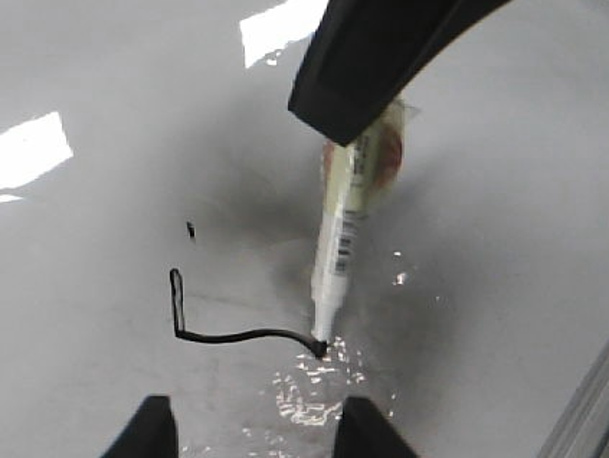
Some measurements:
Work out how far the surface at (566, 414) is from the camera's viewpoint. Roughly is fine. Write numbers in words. thirteen inches
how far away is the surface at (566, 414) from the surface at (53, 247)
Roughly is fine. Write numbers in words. nine inches
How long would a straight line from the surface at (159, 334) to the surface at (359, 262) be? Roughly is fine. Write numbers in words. four inches
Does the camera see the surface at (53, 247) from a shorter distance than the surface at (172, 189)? yes
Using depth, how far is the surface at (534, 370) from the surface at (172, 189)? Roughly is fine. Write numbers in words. seven inches
